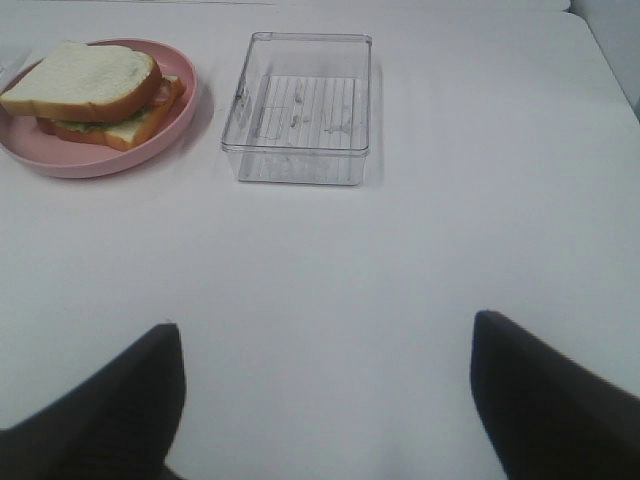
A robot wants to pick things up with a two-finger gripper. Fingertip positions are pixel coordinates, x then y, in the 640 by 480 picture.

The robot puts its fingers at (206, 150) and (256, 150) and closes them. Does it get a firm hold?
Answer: No

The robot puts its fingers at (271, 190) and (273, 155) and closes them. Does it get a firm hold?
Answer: Yes

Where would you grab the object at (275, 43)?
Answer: [[215, 110], [267, 112]]

